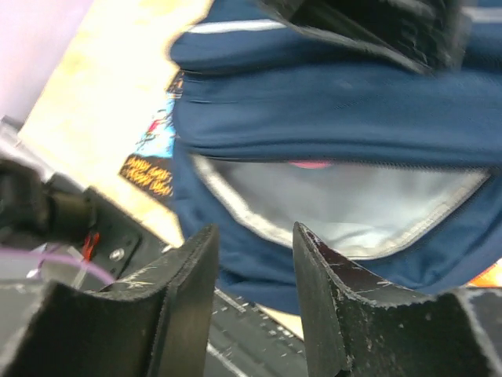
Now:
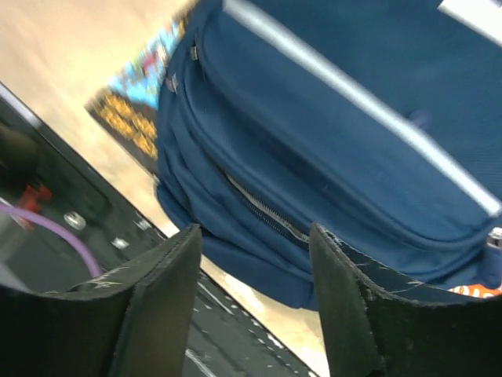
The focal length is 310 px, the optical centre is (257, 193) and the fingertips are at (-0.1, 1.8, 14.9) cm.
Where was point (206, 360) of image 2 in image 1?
[229, 356]
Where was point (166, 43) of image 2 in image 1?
[164, 110]
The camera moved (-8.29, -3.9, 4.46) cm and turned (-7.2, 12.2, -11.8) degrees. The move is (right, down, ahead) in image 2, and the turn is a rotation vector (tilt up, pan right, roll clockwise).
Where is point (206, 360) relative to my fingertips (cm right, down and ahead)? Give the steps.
In image 1: (229, 356)
Lens distortion: small
Without the rotation = (229, 356) rotated by (7.2, -12.2, 11.8) degrees = (135, 301)
Disparity in x = 135 - 206 = -71 px
Pixels from centre = 135 - 257 = -122 px
Depth = (focal length * move right - pixels from centre * move ahead) / disparity = (310 * (-8.29) - (-122) * 4.46) / (-71) = (-2569.9 - (-544.12)) / (-71) = -2025.78 / (-71) = 28.5 cm
Right of the camera ~ -4.7 cm
Down from the camera ~ 15.5 cm
Offset = (right, down, depth) - fingertips = (-4.7, 15.5, 28.5) - (-0.1, 1.8, 14.9) = (-4.6, 13.7, 13.6) cm
Would the fingertips close on that exact spot? no
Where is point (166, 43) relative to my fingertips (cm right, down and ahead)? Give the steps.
In image 1: (164, 110)
Lens distortion: small
Without the rotation = (164, 110) rotated by (7.2, -12.2, 11.8) degrees = (106, 29)
Disparity in x = 106 - 166 = -60 px
Pixels from centre = 106 - 257 = -151 px
Depth = (focal length * move right - pixels from centre * move ahead) / disparity = (310 * (-8.29) - (-151) * 4.46) / (-60) = (-2569.9 - (-673.46)) / (-60) = -1896.44 / (-60) = 31.6 cm
Right of the camera ~ -9.4 cm
Down from the camera ~ -15.5 cm
Offset = (right, down, depth) - fingertips = (-9.4, -15.5, 31.6) - (-0.1, 1.8, 14.9) = (-9.3, -17.3, 16.7) cm
Would the fingertips close on that exact spot? no
